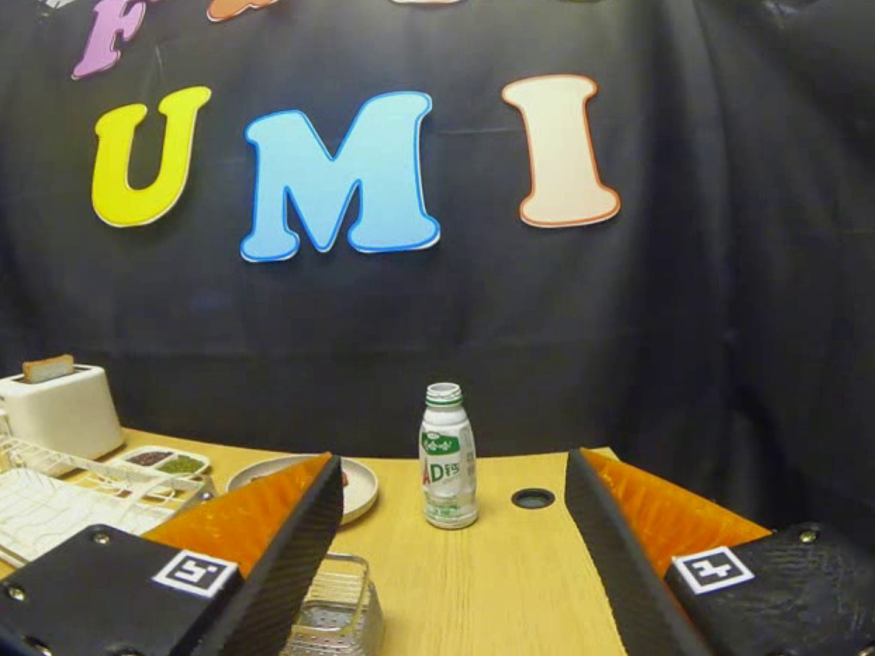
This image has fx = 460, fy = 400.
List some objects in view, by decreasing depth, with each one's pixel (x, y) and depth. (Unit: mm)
1. yellow letter U: [118, 204]; 740 mm
2. blue letter M: [379, 155]; 727 mm
3. white plate: [360, 492]; 536 mm
4. white green bottle: [448, 459]; 446 mm

